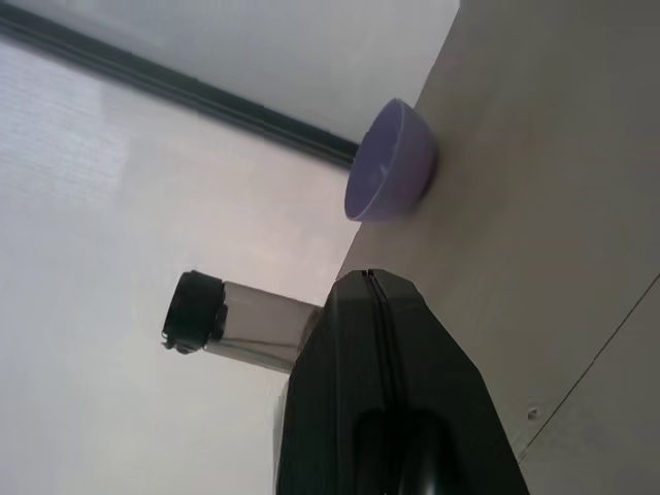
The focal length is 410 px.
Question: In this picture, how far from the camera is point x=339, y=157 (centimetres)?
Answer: 78.0 cm or so.

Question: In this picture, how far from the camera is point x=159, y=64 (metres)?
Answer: I'd estimate 0.722 m.

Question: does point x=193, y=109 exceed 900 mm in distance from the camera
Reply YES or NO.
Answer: NO

